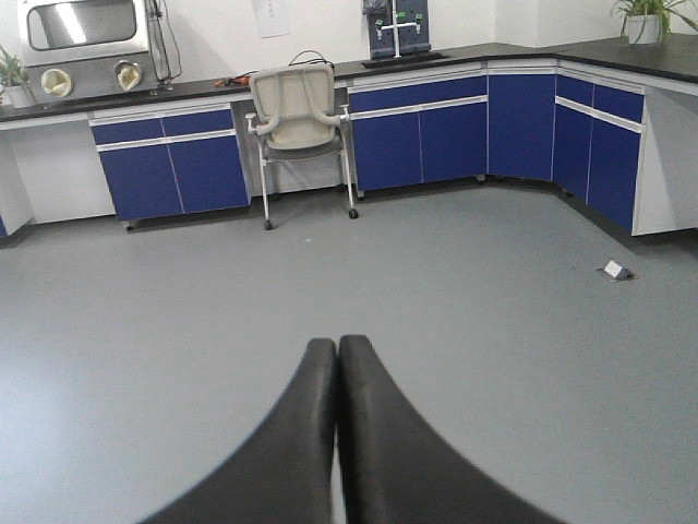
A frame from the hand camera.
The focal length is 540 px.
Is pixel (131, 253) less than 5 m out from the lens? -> Yes
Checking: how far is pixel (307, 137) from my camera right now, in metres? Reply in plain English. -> The camera sees pixel (307, 137) at a depth of 2.87 m.
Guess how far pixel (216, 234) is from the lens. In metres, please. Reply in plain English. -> The distance between the lens and pixel (216, 234) is 3.03 m.
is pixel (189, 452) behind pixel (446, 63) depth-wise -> No
